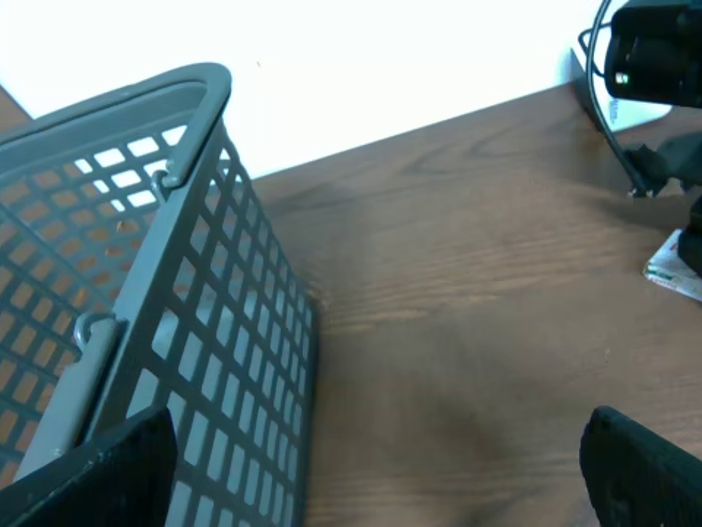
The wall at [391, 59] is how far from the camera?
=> Roughly 25.3 inches from the viewpoint.
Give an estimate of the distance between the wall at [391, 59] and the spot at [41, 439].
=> 23.8 inches
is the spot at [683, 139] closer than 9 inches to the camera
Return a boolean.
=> False
